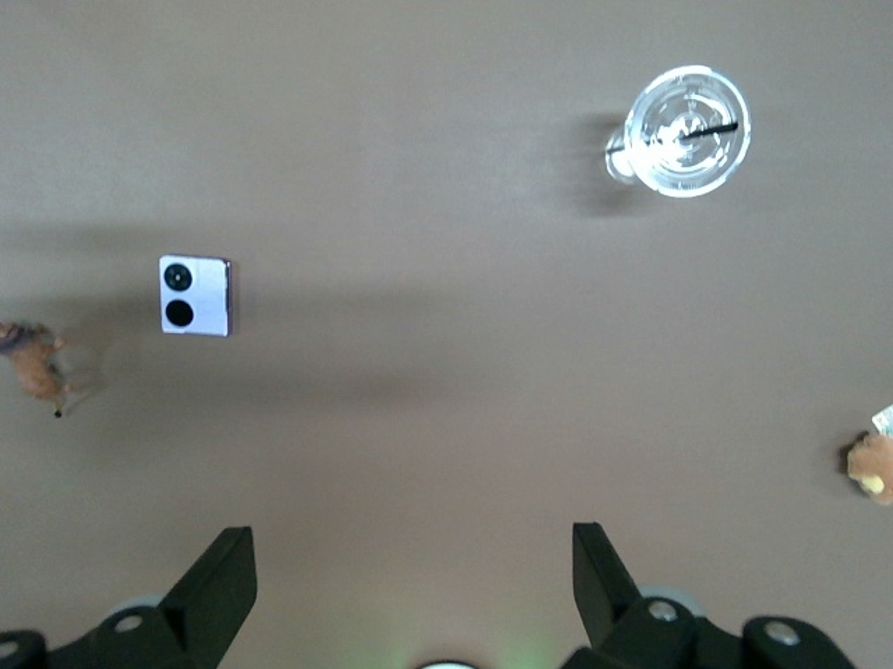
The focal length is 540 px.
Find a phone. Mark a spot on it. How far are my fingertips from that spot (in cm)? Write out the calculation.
Where the fingertips would meet: at (414, 533), depth ≈ 16.4 cm
Phone: at (196, 294), depth ≈ 59.5 cm
Ahead = object depth - fingertip depth = 59.5 - 16.4 = 43.1 cm
Right of the fingertips ≈ -27.0 cm
Down from the fingertips ≈ -10.6 cm
Straight-line distance = √(ahead² + right² + down²) = √(43.1² + (-27.0)² + (-10.6)²) = 52.0 cm
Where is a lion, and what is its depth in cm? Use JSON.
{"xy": [31, 360], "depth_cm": 59.4}
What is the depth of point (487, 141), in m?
0.56
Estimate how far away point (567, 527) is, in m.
0.65
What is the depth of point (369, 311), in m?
0.60
